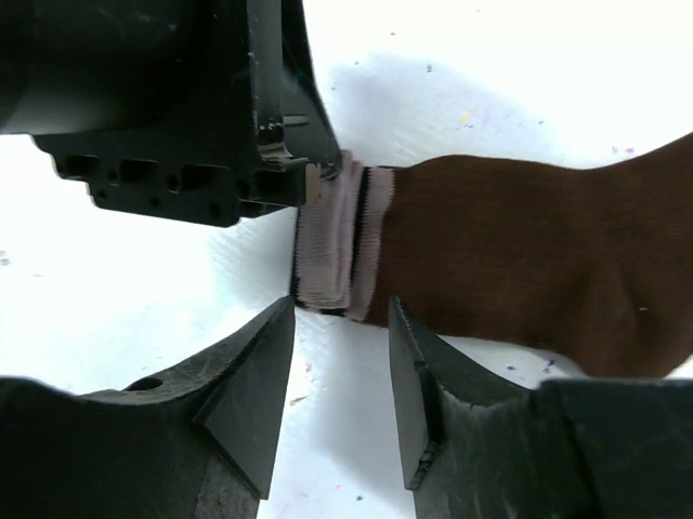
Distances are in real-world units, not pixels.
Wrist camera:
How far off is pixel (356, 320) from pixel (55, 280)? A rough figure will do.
15 cm
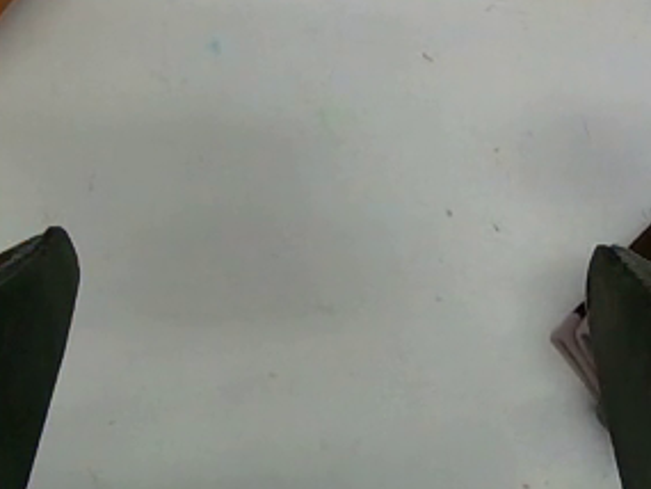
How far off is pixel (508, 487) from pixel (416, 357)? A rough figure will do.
7 cm
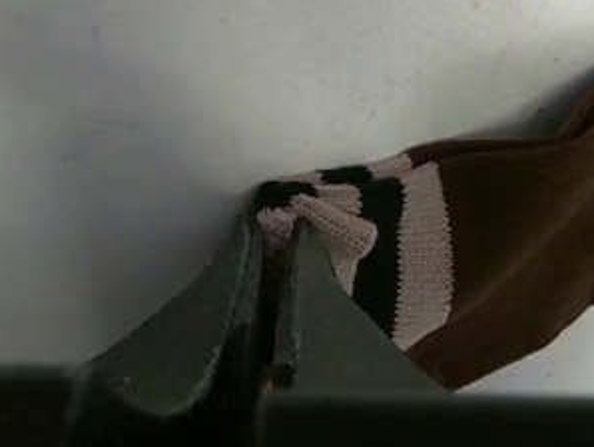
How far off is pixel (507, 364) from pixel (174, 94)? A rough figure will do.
13 cm
